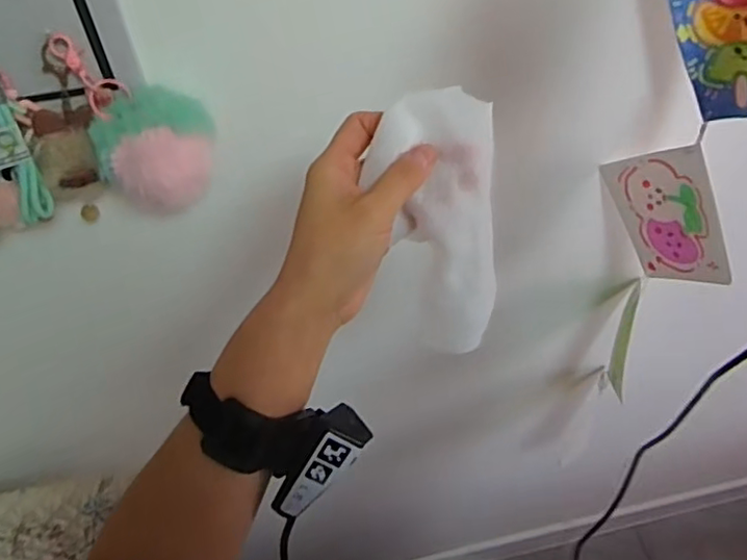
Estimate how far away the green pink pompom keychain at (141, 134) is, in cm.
48.6
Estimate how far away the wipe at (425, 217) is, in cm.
38.6
